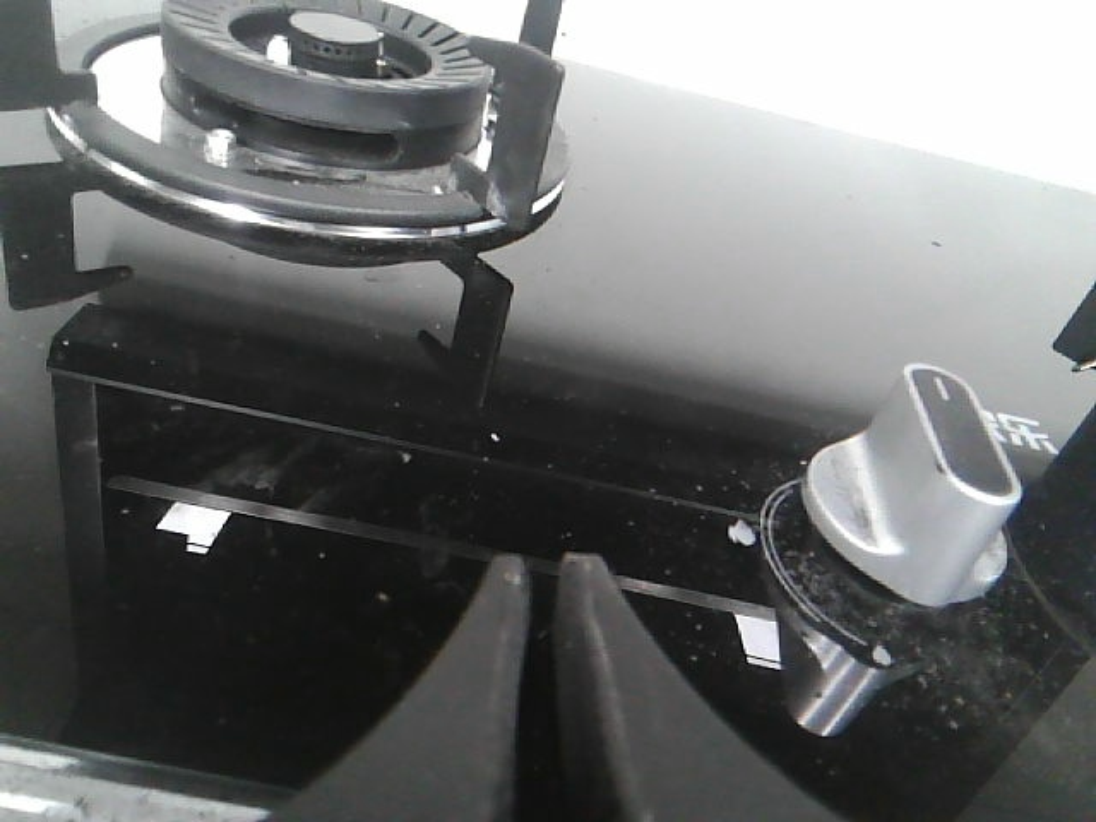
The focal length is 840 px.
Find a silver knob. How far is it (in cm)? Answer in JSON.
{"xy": [918, 488], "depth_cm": 16.6}
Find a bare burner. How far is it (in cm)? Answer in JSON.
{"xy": [326, 71], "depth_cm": 29.6}
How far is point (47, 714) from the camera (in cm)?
12.6
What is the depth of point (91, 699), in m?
0.13
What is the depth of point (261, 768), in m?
0.13
